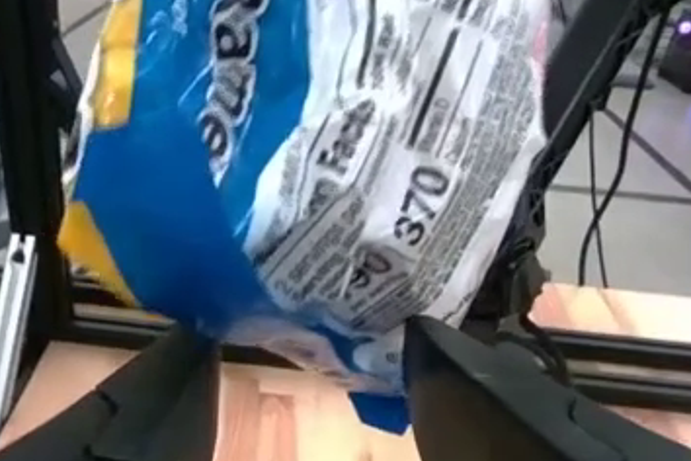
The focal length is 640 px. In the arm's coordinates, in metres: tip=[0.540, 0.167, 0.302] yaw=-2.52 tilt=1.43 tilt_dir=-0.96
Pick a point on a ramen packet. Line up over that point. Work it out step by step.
Ramen packet: pixel (315, 133)
Going straight down, the gripper lands at: (318, 340)
Error right in the picture ≈ -0.005 m
Error up in the picture ≈ 0.002 m
Picture right, in the arm's axes = (cos(yaw), sin(yaw)) = (cos(-2.52), sin(-2.52)) = (-0.813, -0.582)
Picture up, in the arm's axes = (-sin(yaw), cos(yaw)) = (0.582, -0.813)
Move = error right * picture right + error up * picture up = -0.005 * (-0.813, -0.582) + 0.002 * (0.582, -0.813) = (0.005, 0.001) m
New position = tip + move = (0.540, 0.167) + (0.005, 0.001) = (0.545, 0.168) m
Length of the move = sqrt(0.005^2 + 0.001^2) = 0.005 m
Lined up before moving (within 0.02 m)? 0.005 < 0.02, so yes
